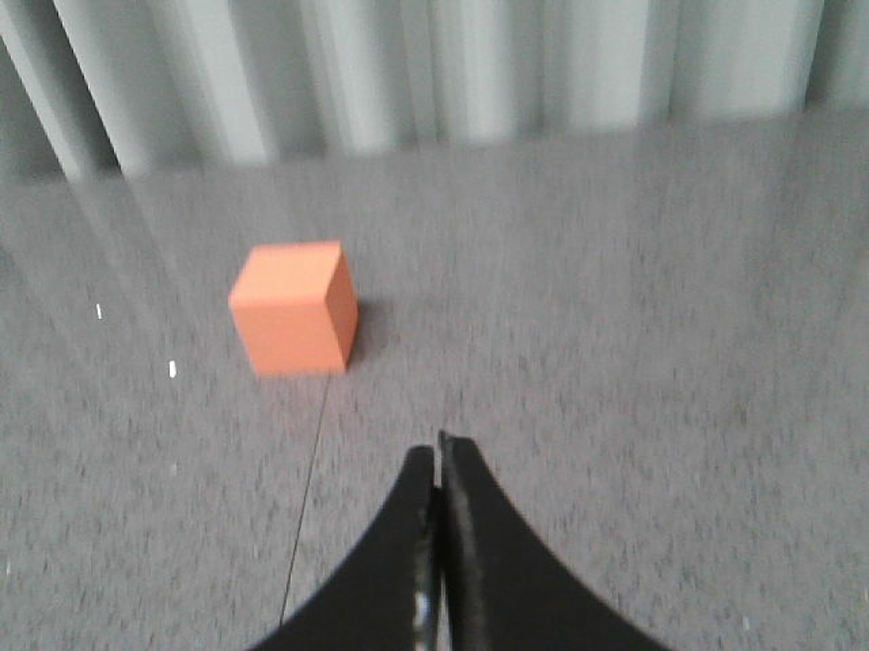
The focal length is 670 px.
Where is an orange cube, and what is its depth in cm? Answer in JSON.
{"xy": [293, 308], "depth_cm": 39.9}
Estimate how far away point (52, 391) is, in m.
0.444
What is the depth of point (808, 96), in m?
0.694
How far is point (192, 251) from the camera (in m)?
0.569
